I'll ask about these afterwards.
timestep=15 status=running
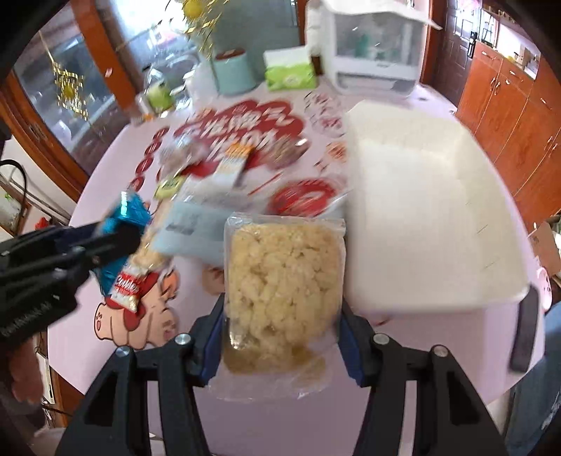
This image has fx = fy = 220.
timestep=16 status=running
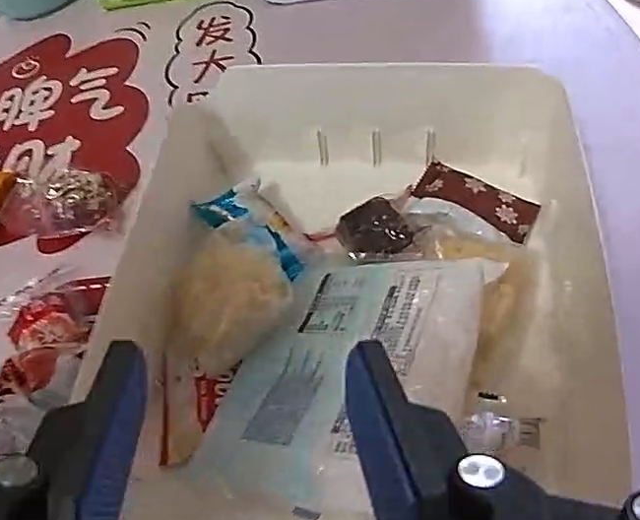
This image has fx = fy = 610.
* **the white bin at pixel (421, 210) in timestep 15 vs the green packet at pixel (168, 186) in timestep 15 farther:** the green packet
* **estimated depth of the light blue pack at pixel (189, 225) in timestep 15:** 10.2 in
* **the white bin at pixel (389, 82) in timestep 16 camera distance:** 14.4 in
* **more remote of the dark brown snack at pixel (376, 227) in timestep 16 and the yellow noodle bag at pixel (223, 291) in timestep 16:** the dark brown snack
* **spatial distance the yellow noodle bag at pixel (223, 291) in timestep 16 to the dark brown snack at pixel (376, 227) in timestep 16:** 4.2 in
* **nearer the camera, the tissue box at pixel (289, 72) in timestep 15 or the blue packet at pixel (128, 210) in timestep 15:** the blue packet
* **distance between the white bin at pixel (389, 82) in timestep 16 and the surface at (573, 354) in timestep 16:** 7.8 in
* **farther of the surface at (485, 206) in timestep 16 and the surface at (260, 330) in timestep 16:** the surface at (485, 206) in timestep 16
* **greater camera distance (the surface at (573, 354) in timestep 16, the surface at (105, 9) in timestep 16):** the surface at (105, 9) in timestep 16
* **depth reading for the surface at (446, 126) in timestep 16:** 15.3 in
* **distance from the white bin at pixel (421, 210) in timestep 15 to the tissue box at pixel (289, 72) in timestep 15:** 18.4 in
